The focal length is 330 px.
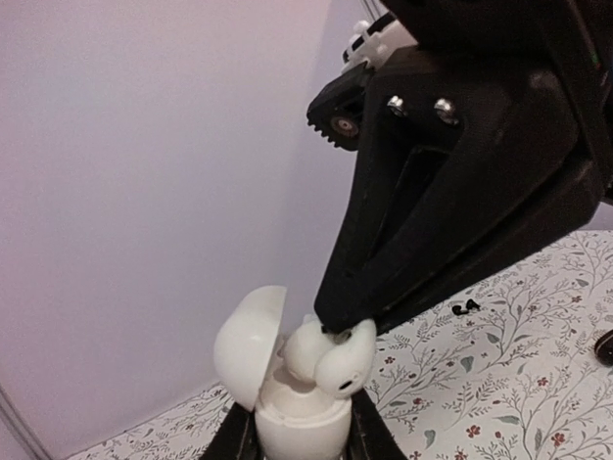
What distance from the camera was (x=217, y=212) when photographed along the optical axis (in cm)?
62.4

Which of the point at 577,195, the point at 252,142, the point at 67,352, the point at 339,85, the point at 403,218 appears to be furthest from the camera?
the point at 252,142

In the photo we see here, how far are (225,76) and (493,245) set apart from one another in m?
0.681

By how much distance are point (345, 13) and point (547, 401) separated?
0.958m

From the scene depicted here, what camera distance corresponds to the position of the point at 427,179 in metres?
0.102

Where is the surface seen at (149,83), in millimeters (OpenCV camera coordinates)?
(-304, -284, 557)

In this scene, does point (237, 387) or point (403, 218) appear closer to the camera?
point (237, 387)

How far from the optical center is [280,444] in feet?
0.211

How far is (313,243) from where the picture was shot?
0.720m

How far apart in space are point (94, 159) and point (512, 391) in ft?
2.399

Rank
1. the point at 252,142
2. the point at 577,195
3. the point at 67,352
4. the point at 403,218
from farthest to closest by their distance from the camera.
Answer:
the point at 252,142
the point at 67,352
the point at 403,218
the point at 577,195

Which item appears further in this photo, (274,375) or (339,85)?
(339,85)

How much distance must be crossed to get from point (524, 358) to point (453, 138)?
41.4 cm

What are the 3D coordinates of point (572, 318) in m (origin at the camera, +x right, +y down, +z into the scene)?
(0.380, 0.127, 0.362)

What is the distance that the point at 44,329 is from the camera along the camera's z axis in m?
0.456

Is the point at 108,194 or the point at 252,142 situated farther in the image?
the point at 252,142

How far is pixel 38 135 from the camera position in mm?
458

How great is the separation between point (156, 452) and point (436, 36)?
0.600m

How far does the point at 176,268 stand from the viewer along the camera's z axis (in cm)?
58.3

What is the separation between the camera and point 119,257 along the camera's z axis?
534 mm

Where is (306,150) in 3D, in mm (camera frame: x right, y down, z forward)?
(1, -175, 720)

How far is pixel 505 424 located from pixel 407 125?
352mm

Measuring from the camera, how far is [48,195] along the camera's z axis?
1.544 feet
